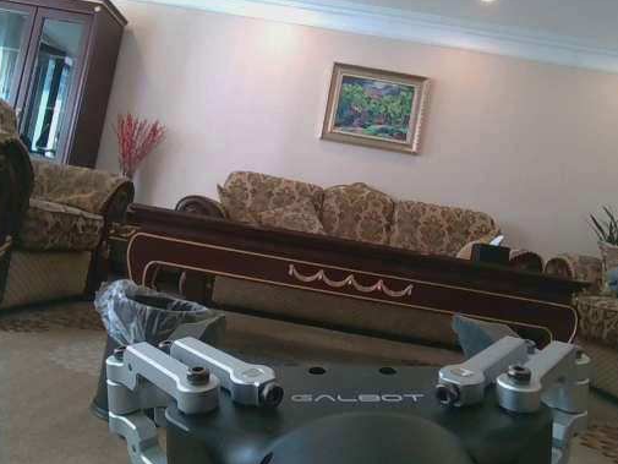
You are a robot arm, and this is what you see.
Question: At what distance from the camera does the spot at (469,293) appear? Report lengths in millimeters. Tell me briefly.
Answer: Seen from the camera, the spot at (469,293) lies at a depth of 1742 millimeters.

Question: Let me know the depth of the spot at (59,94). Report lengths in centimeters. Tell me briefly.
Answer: From the viewpoint of this photo, the spot at (59,94) is 366.8 centimeters away.

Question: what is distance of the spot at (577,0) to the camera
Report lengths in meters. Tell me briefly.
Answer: The spot at (577,0) lies at roughly 3.321 meters from the camera.

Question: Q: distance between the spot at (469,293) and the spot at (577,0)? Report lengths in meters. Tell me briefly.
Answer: From the spot at (469,293) to the spot at (577,0) it is 2.802 meters.

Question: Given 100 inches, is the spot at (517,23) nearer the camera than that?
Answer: no

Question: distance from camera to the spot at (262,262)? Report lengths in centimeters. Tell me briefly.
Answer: The camera sees the spot at (262,262) at a depth of 177.6 centimeters.

